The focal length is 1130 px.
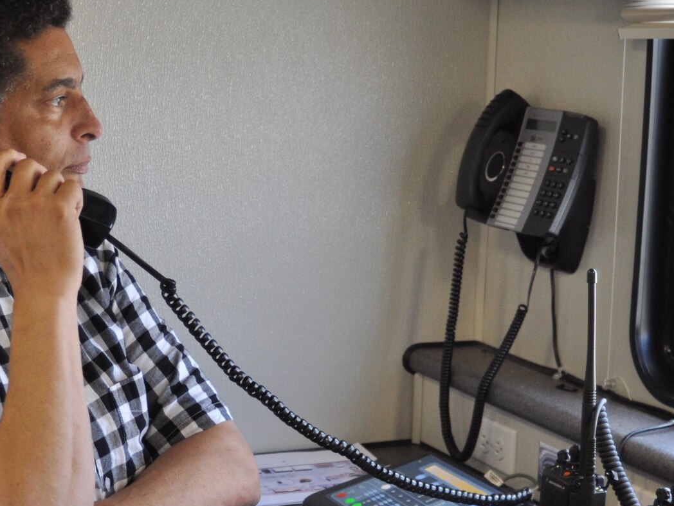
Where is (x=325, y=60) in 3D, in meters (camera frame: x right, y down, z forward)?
(-0.02, -0.37, 2.23)

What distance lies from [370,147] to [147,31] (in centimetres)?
51

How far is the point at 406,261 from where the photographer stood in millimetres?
2363

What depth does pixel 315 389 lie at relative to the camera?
2315 millimetres

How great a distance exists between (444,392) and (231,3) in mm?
853

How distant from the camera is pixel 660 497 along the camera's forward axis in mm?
1389

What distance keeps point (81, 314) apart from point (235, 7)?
761mm

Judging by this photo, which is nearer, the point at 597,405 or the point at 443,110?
the point at 597,405

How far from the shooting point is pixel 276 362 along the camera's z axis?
7.44 ft

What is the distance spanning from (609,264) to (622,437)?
36 cm

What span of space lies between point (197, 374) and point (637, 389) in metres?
0.80

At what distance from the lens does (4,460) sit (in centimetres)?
122

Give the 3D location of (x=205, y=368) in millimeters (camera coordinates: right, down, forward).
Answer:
(-258, 226, 2205)

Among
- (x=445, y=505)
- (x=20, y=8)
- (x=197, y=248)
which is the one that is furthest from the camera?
(x=197, y=248)

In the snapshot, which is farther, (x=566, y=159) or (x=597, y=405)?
(x=566, y=159)

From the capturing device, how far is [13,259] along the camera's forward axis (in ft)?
4.42

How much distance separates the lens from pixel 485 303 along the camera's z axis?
7.93ft

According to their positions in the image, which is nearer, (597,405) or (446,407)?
(597,405)

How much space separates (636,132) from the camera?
79.6 inches

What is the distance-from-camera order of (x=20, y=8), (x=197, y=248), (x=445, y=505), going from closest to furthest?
(x=20, y=8)
(x=445, y=505)
(x=197, y=248)

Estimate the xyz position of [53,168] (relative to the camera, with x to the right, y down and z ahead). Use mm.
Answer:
(-382, -113, 1516)

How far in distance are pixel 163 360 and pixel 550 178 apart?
2.68 feet

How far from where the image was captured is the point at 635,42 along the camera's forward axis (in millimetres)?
1999
